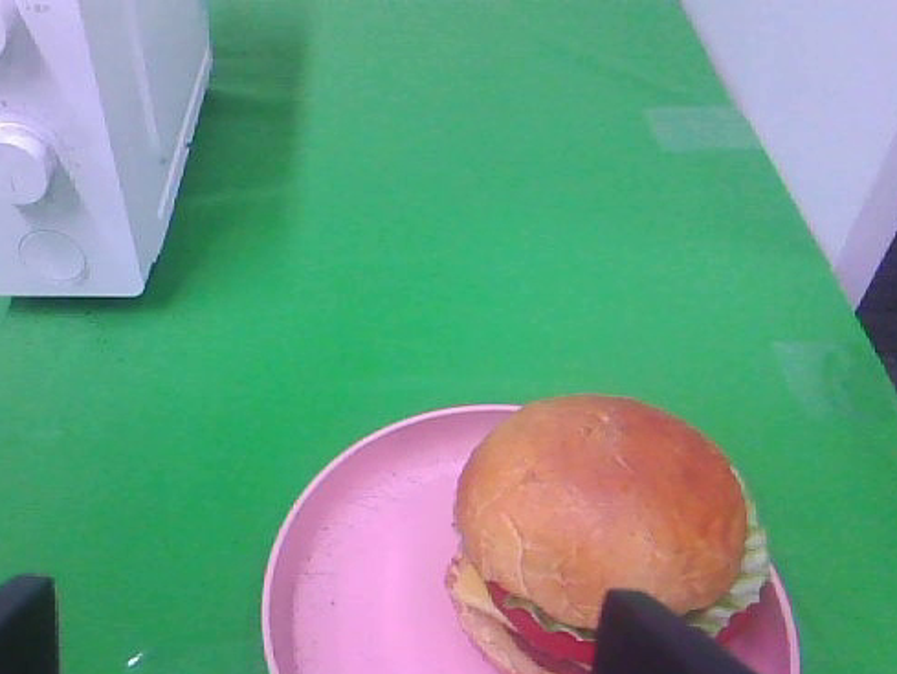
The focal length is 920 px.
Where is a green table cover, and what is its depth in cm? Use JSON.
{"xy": [298, 276], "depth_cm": 54.7}
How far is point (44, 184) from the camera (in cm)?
44.5
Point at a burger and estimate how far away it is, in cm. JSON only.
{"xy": [600, 542], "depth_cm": 31.1}
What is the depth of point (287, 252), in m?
0.562
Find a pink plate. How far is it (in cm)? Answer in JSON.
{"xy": [362, 671], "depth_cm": 37.2}
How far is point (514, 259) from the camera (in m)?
0.548
